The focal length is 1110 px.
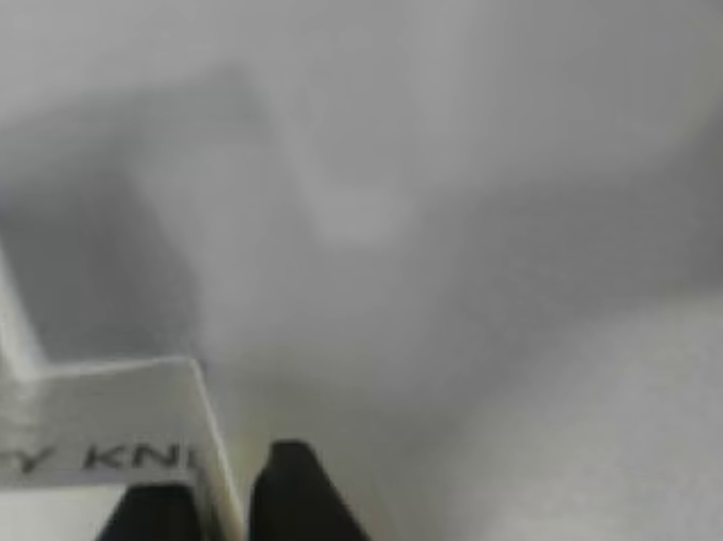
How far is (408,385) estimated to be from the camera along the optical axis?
133 millimetres

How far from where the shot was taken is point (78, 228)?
12.9cm

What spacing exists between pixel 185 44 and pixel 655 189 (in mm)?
54

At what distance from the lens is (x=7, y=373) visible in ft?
0.436

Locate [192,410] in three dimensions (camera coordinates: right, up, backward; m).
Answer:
(-0.020, -0.016, -0.130)

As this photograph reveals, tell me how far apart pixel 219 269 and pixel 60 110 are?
26 mm

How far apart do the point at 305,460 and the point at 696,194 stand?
0.170 feet

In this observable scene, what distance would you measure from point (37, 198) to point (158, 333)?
2.1cm

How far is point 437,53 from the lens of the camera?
4.86 inches

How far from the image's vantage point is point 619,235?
0.128 m

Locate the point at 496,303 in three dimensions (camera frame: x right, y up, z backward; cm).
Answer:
(1.5, -0.4, -13.0)

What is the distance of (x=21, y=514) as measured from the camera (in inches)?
5.43

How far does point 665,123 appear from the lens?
4.91 inches

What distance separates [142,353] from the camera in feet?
0.434

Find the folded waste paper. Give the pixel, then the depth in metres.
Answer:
(32, 389), 0.132 metres
